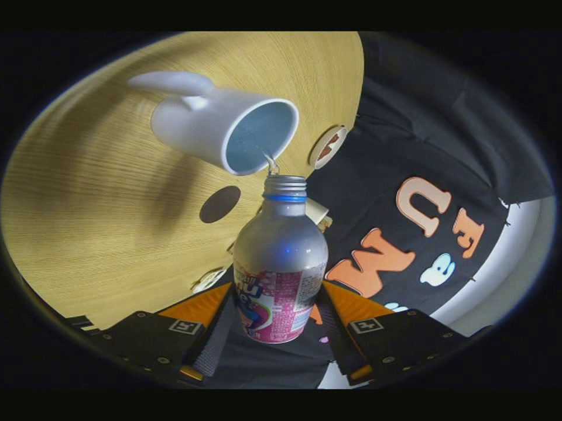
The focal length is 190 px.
(1) Estimate how far the bottle seen at 279,263 lies from pixel 256,224 in the physical scene. (in cm) Round it.
Solution: 3cm
(2) camera to pixel 405,218 longer than camera to pixel 295,249? True or false?
Solution: True
(3) I'd like to know which is nearer the camera: pixel 404,291 or pixel 256,224.
Solution: Pixel 256,224
(4) How far is the bottle seen at 279,263 from me, looking through this camera, in cm? Round it.
Solution: 10cm
(5) Guess how far pixel 318,262 is from the lens. (in cm) Round it.
Solution: 11cm
(6) How far is pixel 318,262 to pixel 160,125, in cm? Round it.
Solution: 16cm
(7) For this image, determine the depth of pixel 239,283. (in cm) Round it.
Solution: 12cm
